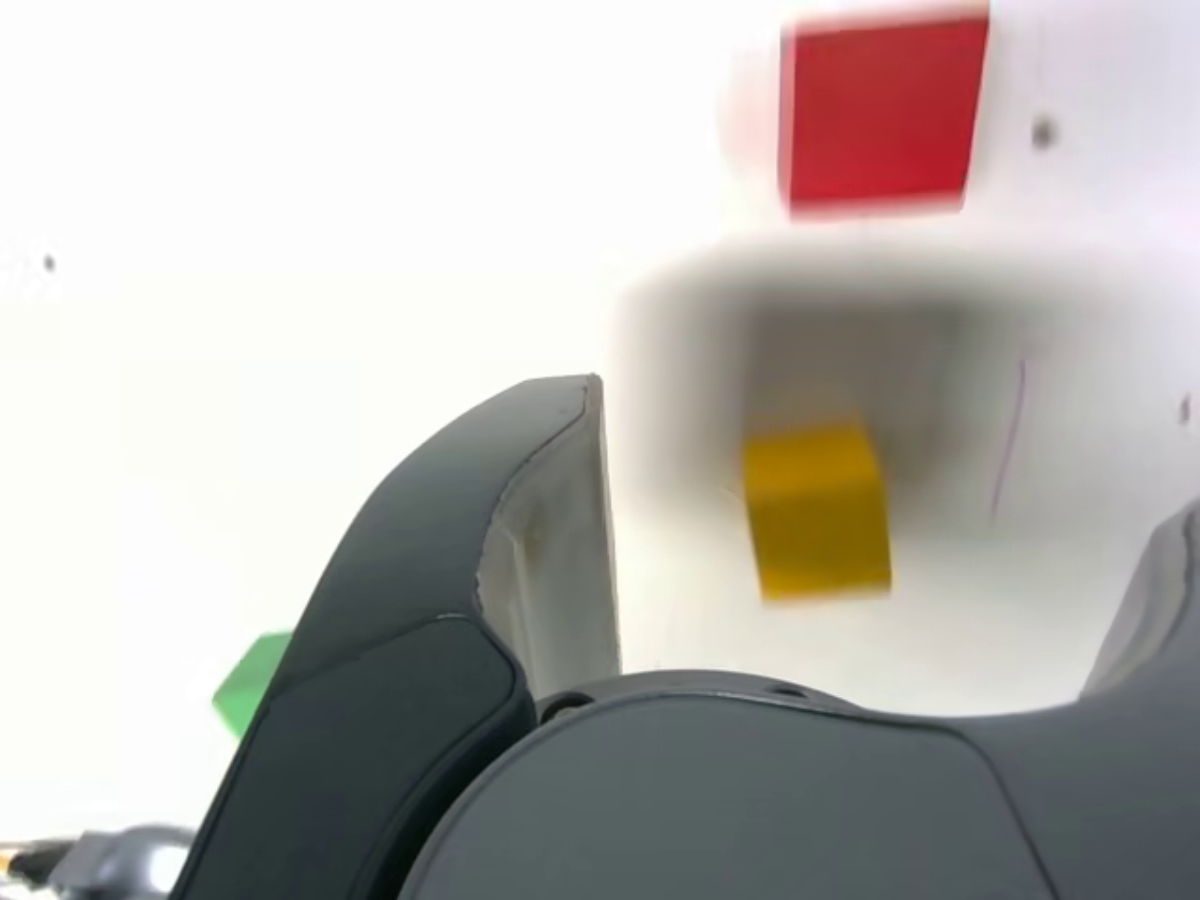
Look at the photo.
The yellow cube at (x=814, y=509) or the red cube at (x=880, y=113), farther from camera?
The more distant is the yellow cube.

